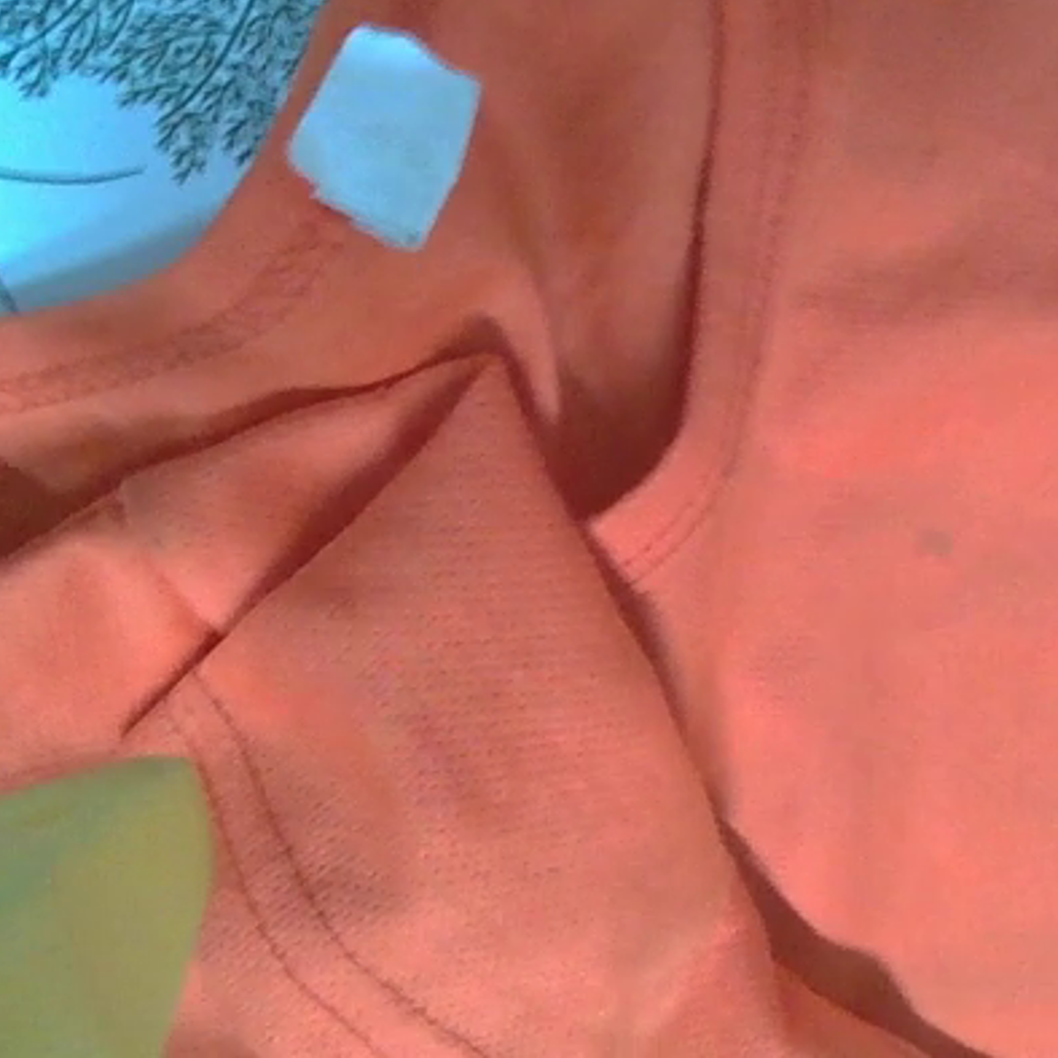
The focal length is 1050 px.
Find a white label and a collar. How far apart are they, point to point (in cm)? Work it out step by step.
White label: at (382, 140), depth ≈ 14.4 cm
Collar: at (750, 173), depth ≈ 15.9 cm
Offset in the image plane ≈ 5.2 cm
Depth offset = 15.9 - 14.4 = 1.5 cm
Distance = √(offset in the image plane² + depth offset²) = √(5.2² + 1.5²) = 5.4 cm
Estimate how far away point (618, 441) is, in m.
0.160
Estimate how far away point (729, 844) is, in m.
0.179
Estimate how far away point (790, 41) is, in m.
0.158
